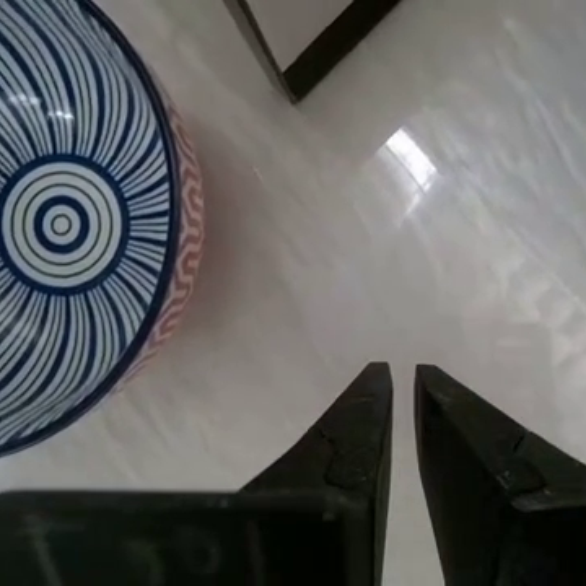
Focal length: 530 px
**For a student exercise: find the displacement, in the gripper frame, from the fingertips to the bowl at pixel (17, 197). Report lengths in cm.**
Left 12.3 cm, up 2.5 cm, forward 7.9 cm.

